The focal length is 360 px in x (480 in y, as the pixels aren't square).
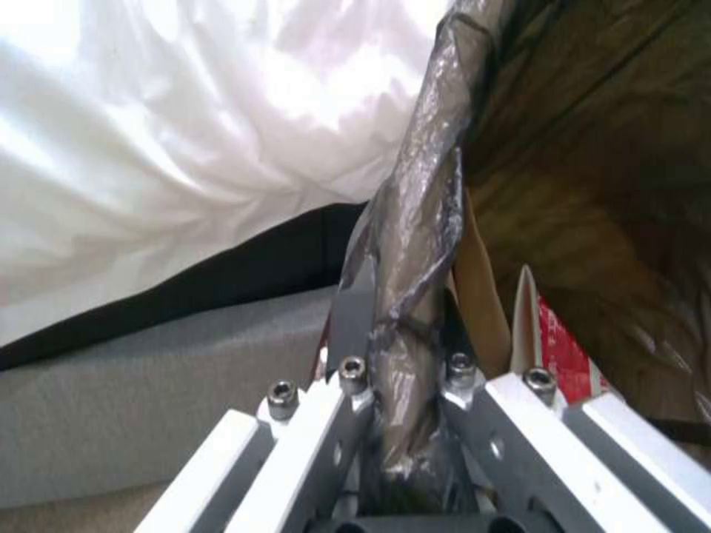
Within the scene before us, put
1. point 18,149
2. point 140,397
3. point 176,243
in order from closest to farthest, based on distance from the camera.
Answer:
point 18,149 < point 176,243 < point 140,397

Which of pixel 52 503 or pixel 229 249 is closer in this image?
pixel 229 249

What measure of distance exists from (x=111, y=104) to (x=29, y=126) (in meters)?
0.05

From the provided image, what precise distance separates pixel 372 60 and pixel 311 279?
0.656 feet

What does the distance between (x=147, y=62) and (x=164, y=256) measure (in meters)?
0.14

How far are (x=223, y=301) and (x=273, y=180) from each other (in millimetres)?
135

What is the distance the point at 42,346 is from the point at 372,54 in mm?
368

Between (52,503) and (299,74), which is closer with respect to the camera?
(299,74)

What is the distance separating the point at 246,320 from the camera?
0.41 m

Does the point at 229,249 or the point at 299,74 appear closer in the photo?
the point at 299,74

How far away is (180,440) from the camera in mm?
442

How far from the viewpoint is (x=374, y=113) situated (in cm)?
33.0

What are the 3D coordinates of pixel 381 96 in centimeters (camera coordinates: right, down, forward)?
(2.3, -11.6, 32.6)

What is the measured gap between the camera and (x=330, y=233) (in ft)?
1.36

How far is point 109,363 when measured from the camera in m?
0.37

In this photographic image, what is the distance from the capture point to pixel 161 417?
413mm

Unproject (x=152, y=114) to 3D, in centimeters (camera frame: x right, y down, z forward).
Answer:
(-15.0, -8.7, 26.9)

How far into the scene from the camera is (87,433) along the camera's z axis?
0.40 meters

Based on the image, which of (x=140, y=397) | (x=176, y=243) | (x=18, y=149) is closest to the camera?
(x=18, y=149)

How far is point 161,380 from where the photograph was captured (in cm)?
39.1

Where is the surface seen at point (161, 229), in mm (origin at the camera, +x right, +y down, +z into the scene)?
(-171, -28, 321)

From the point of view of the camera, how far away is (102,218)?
293mm

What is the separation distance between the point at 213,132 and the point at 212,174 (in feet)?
0.09
